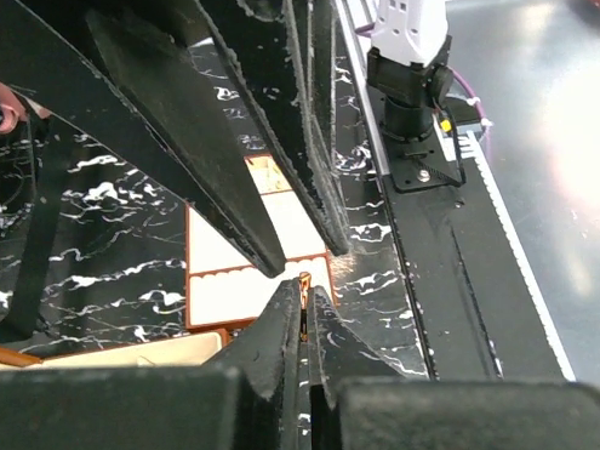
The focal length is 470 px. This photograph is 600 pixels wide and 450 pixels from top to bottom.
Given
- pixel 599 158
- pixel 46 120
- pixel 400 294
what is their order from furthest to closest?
pixel 46 120
pixel 599 158
pixel 400 294

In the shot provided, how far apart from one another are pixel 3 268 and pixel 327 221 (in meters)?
0.563

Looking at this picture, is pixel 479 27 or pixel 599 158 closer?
pixel 599 158

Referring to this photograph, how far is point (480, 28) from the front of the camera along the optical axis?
0.716 m

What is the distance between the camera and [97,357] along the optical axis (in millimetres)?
436

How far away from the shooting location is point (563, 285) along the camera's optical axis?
0.489 m

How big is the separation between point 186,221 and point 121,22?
0.487 m

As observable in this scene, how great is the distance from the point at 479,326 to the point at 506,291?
5.0 cm

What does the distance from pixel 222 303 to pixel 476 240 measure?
288 mm

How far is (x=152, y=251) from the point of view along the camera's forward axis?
0.558 meters

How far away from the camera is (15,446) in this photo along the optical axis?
0.101 ft

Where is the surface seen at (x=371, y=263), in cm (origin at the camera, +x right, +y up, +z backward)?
(8.0, -4.3, -52.5)

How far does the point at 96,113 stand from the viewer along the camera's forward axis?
0.101 metres

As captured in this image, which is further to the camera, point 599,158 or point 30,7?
point 599,158

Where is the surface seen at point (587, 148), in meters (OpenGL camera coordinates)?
(0.361, 0.096, -0.580)

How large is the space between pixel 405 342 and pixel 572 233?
234 mm

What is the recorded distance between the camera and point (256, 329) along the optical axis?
103 mm

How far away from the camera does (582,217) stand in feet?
1.740

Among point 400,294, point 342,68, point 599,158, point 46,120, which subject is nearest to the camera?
point 400,294

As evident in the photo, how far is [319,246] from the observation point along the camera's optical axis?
515 millimetres

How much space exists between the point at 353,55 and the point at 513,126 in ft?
0.834

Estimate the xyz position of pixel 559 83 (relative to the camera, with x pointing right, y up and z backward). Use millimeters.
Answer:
(359, 196, -643)

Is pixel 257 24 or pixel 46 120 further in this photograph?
pixel 46 120
